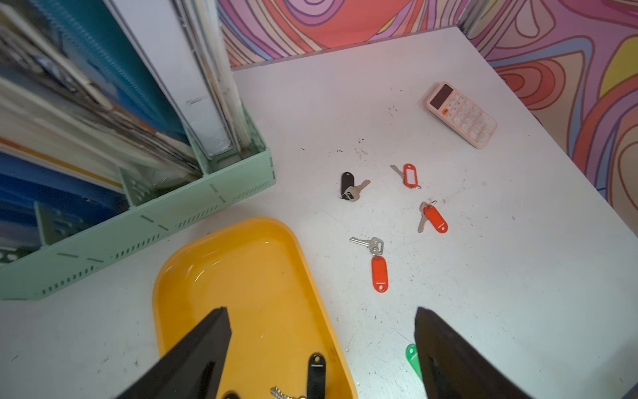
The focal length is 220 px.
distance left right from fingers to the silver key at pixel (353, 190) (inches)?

right 2.2 in

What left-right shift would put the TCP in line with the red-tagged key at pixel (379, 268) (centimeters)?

right 8.9 cm

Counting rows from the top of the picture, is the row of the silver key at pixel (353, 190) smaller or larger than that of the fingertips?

smaller

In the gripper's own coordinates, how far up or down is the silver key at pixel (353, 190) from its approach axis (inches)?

down 2.9 in

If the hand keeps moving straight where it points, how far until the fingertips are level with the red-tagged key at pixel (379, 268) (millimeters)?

190 mm

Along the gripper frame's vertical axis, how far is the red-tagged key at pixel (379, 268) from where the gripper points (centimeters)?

down 15.2 cm

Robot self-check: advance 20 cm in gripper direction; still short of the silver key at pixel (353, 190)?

yes

